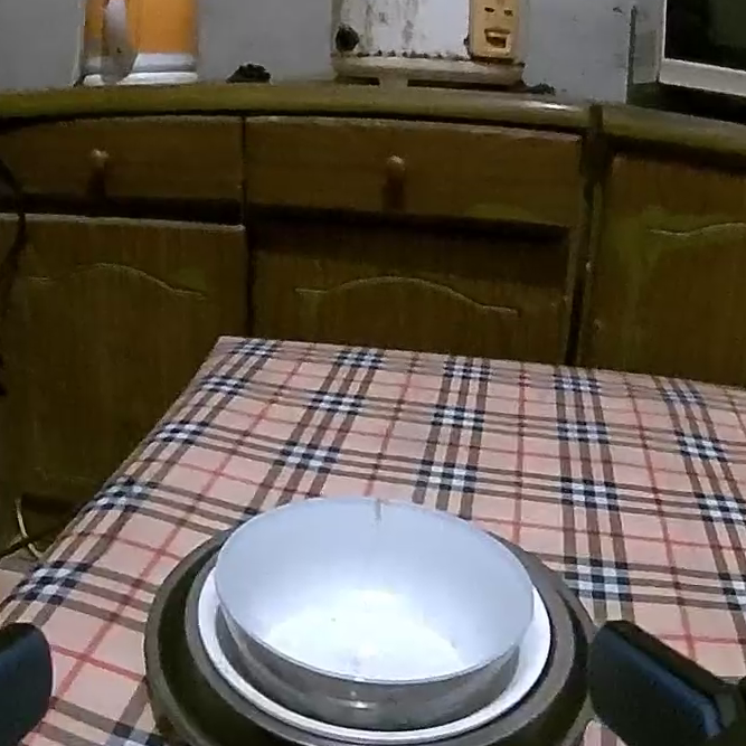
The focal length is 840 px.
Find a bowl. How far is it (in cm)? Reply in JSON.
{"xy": [367, 613], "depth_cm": 36.6}
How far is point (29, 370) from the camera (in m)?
1.09
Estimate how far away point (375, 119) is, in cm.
83.4
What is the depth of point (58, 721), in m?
0.34
